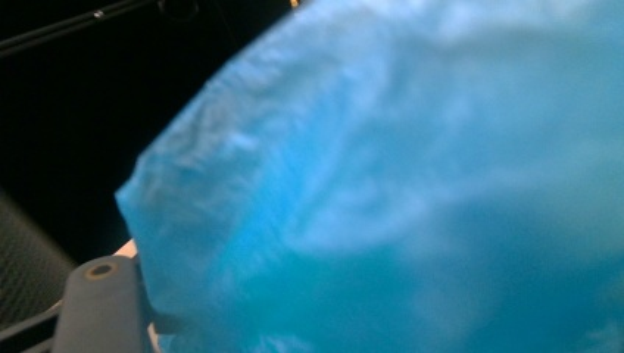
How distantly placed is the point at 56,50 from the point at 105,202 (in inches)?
22.90

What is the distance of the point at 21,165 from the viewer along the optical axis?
1089 millimetres

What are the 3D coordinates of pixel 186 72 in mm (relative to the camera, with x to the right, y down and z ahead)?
(-601, -496, 1530)

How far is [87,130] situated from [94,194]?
10.06 inches

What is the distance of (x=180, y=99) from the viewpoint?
4.977 feet

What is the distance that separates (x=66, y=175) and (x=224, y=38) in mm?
900

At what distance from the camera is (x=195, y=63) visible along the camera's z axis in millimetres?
1560

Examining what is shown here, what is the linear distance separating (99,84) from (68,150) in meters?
0.283

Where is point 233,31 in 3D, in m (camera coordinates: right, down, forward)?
(-0.370, -0.685, 1.509)

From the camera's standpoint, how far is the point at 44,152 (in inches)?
44.55

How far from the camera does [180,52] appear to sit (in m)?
1.501

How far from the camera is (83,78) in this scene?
1.203m

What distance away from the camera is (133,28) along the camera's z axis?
1328 millimetres

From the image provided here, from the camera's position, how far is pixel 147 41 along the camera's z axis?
1.380 m
